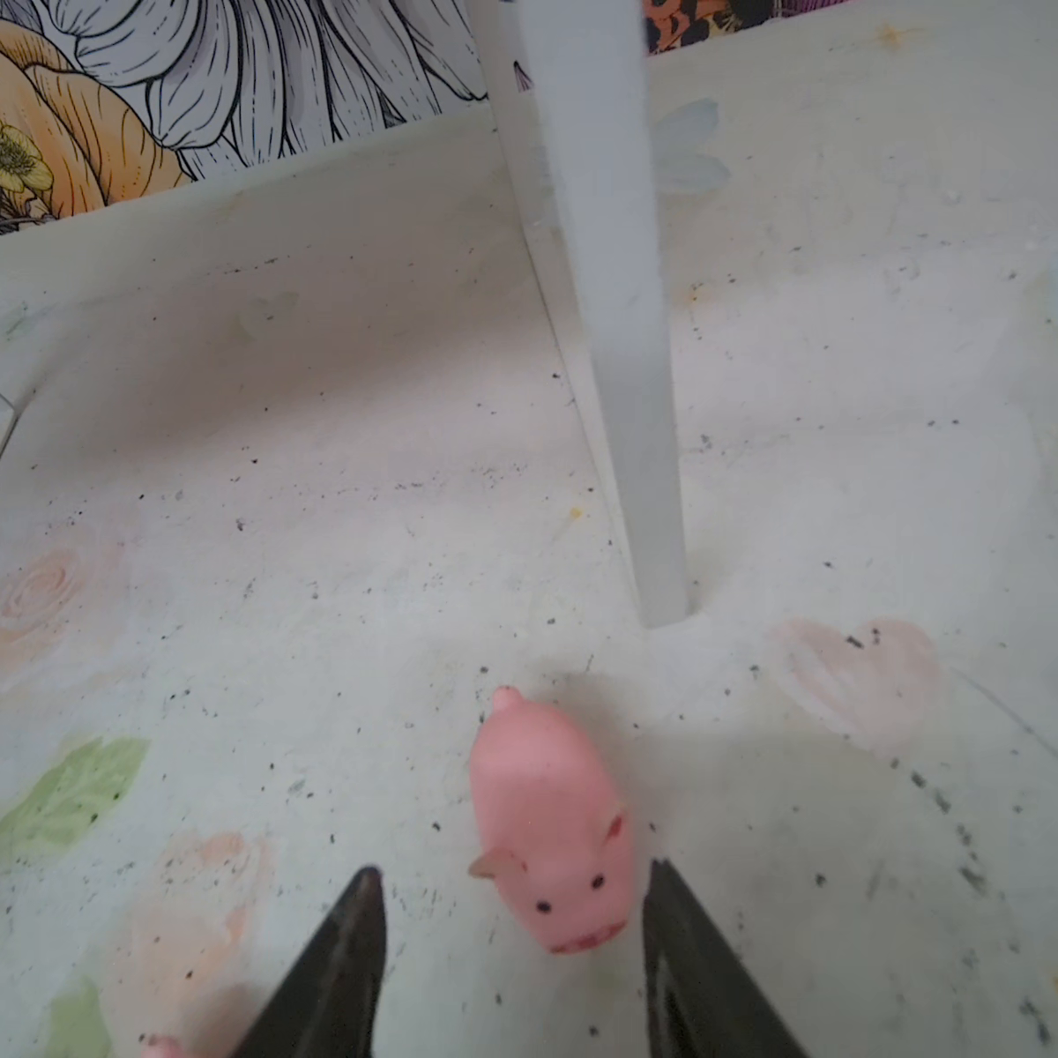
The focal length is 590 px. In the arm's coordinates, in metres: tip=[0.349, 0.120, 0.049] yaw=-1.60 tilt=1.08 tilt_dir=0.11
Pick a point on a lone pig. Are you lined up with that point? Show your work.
Lone pig: at (547, 843)
Spot straight below the gripper: (538, 912)
Error right in the image ≈ 0.003 m
Error up in the image ≈ 0.011 m
Image right, in the arm's axes = (cos(yaw), sin(yaw)) = (cos(-1.60), sin(-1.60)) = (-0.029, -1.000)
Image up, in the arm's axes = (-sin(yaw), cos(yaw)) = (1.000, -0.029)
Move = error right × image right + error up × image up = 0.003 × (-0.029, -1.000) + 0.011 × (1.000, -0.029) = (0.011, -0.003) m
New position = tip + move = (0.349, 0.120) + (0.011, -0.003) = (0.360, 0.117) m
Length of the move = √(0.011² + (-0.003)²) = 0.011 m
Lined up (within 0.02 m)? 0.011 < 0.02, so yes
